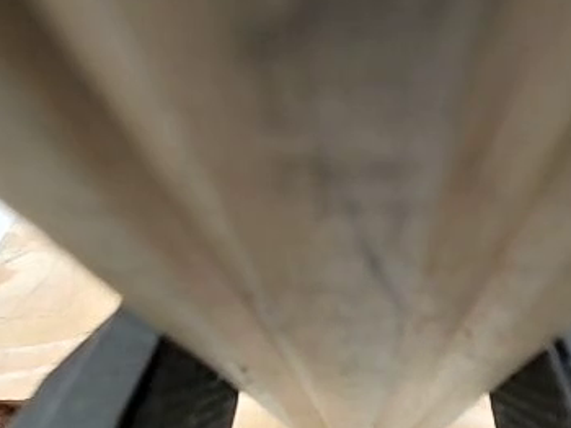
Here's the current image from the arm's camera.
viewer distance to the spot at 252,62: 33 mm.
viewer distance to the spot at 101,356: 65 mm.
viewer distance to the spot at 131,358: 64 mm.
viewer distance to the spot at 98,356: 65 mm.
